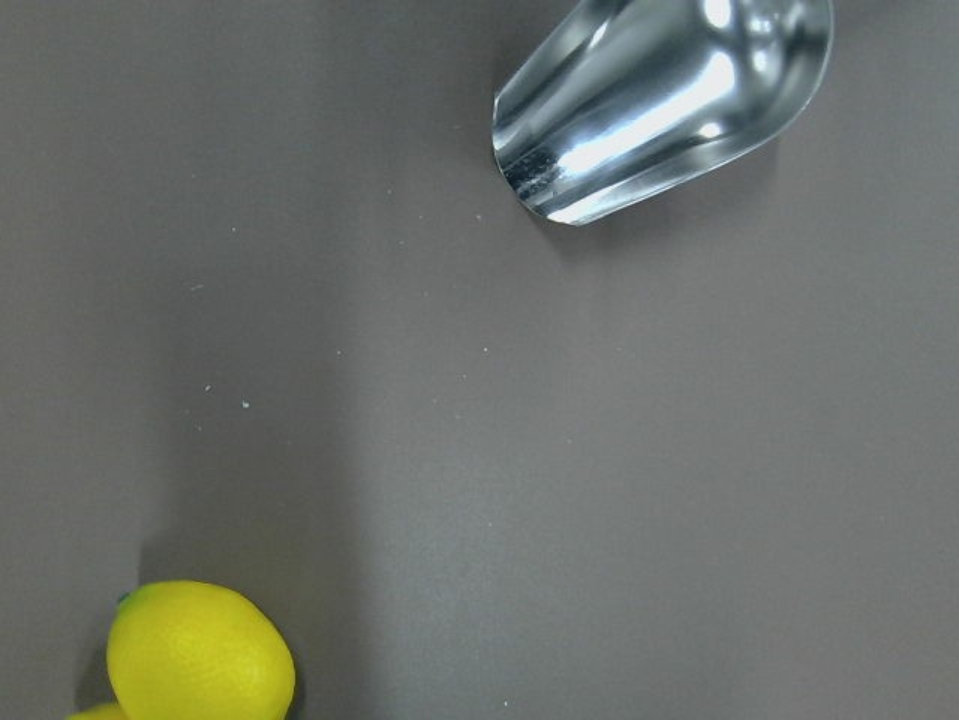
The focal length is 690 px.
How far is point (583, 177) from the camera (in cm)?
31.2
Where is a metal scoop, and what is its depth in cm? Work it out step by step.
Position in the image: (645, 93)
Endpoints: (495, 112), (799, 112)
Size in pixels = 799 - 495 = 304 px
Physical size ≈ 12.9 cm
Depth = focal length · physical size / size in pixels = 690 · 12.9 / 304 = 29.3 cm
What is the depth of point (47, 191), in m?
0.32
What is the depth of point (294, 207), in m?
0.33
